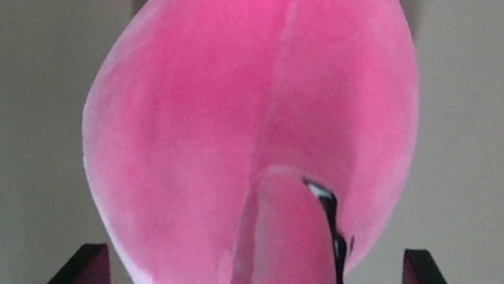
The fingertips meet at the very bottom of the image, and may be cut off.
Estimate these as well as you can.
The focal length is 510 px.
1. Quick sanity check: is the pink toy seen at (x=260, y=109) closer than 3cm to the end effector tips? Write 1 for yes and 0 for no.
0
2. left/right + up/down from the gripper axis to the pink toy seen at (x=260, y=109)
0.1cm right, 5.5cm up
